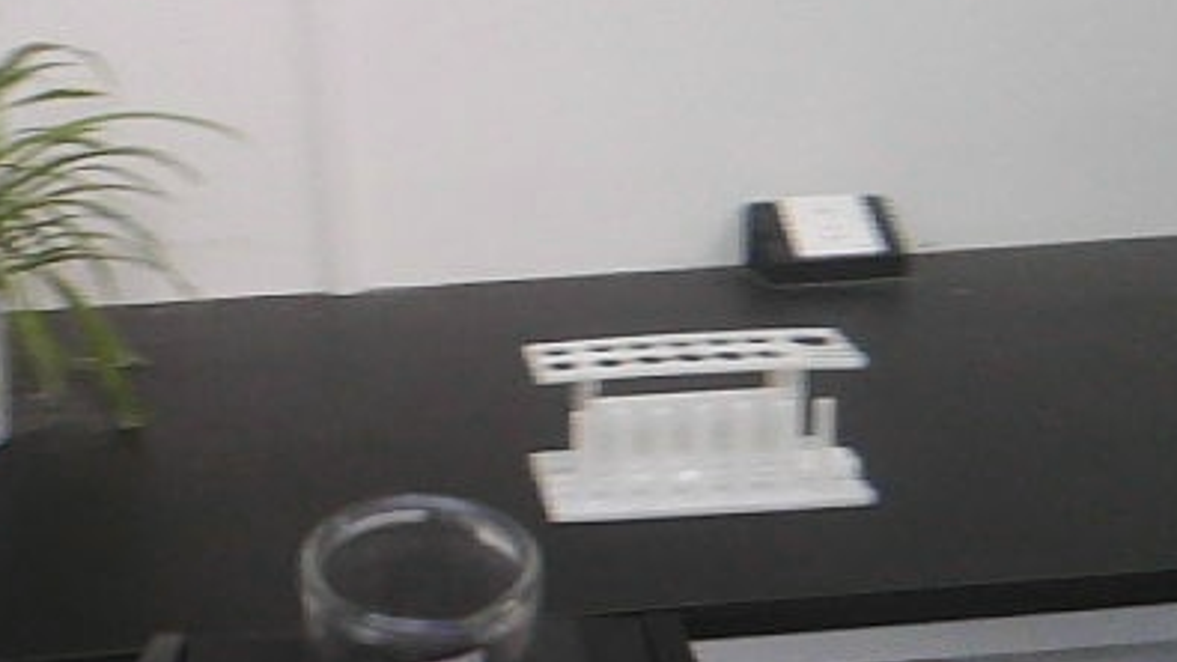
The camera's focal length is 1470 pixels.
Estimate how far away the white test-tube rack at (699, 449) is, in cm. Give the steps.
Real size: about 12.5 cm
Edges: (693, 335), (703, 514)
Apparent size = sqrt((703 - 693)^2 + (514 - 335)^2) = 179 px
Distance = focal length * real size / apparent size = 1470 * 12.5 / 179 = 102.7 cm
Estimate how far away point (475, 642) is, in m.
0.106
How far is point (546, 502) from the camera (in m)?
0.992
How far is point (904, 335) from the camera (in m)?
1.315
